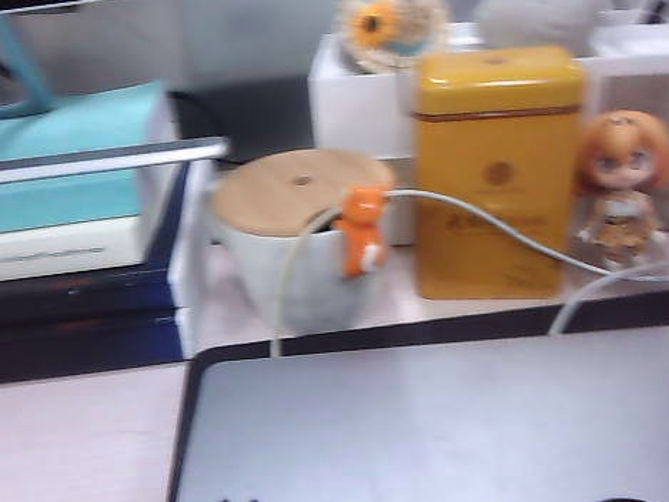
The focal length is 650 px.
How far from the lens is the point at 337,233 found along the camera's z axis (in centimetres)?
33.2

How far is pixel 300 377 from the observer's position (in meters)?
0.307

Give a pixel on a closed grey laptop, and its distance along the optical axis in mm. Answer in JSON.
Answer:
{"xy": [454, 459], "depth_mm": 260}

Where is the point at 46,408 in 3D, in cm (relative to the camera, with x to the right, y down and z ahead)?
(-15.2, 8.3, 33.6)

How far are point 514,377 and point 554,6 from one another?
22.6 centimetres

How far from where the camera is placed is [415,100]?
1.132 feet

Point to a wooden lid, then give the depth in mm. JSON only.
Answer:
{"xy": [294, 191], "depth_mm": 361}

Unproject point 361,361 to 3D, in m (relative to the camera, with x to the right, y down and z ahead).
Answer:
(0.013, 0.053, 0.313)

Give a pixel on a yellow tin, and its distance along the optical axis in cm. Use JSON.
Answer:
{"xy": [497, 167], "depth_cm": 35.4}

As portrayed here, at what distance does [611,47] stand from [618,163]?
0.260 feet

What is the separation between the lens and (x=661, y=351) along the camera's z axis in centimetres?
30.7

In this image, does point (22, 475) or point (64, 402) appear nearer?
point (22, 475)

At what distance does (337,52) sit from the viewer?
42.8 cm

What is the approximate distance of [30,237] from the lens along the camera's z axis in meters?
0.359

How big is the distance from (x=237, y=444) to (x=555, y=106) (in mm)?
226

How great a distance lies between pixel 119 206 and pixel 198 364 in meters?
0.101

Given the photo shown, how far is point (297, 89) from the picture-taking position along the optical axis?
1.917 ft

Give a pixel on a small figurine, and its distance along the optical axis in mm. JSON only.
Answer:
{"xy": [621, 190], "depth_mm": 379}

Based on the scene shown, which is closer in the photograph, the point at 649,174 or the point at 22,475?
the point at 22,475

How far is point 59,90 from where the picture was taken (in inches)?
22.14

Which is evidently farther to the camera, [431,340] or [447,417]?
[431,340]
